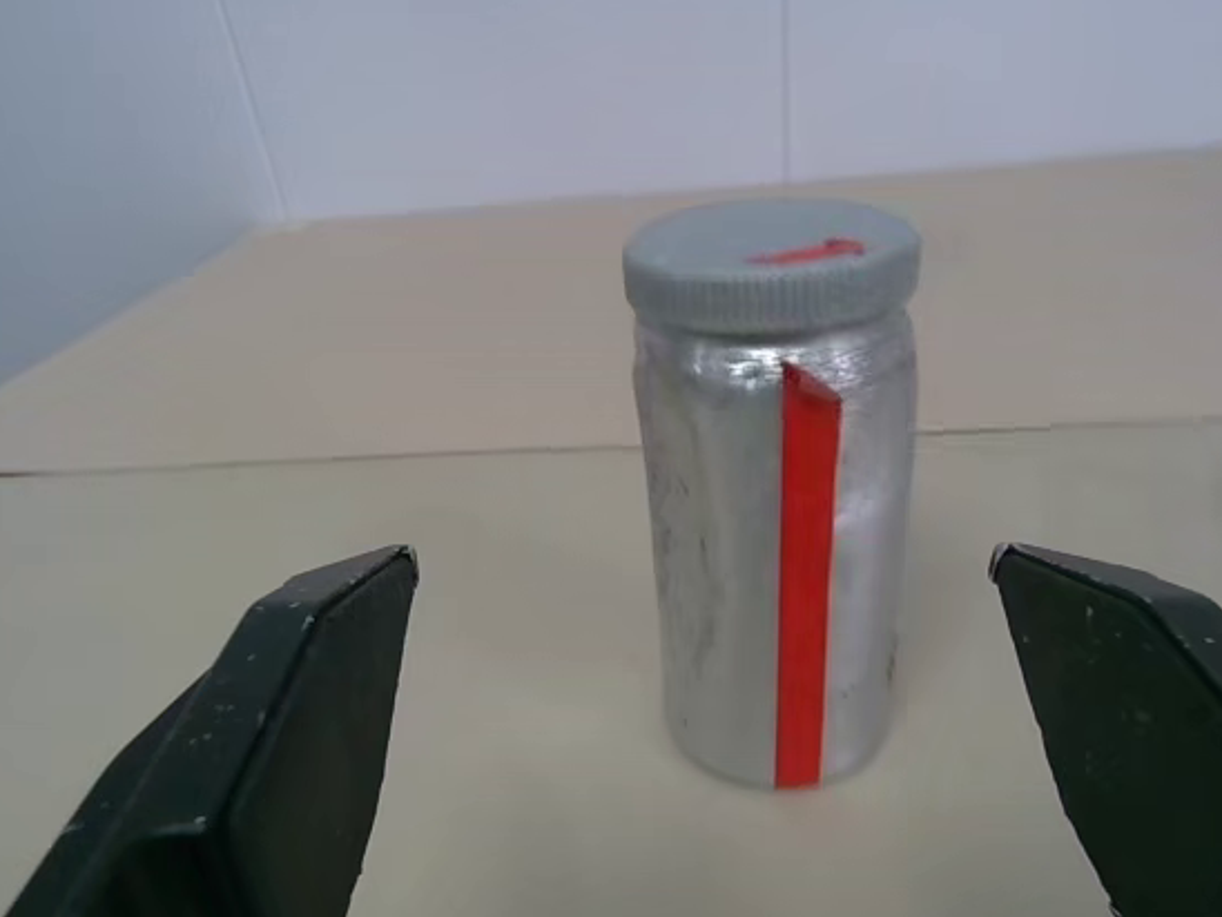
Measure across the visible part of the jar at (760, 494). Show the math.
Actual span: about 4.7 cm
Edges: (647, 494), (908, 494)
Span in pixels = 908 - 647 = 261 px
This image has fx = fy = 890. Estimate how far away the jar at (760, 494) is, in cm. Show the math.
Depth = focal length * actual span / span in pixels = 890 * 4.7 / 261 = 16.0 cm
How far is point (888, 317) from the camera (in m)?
0.144
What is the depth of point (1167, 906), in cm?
7.2
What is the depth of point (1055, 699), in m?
0.091
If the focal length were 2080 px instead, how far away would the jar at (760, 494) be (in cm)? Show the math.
Depth = focal length * actual span / span in pixels = 2080 * 4.7 / 261 = 37.5 cm
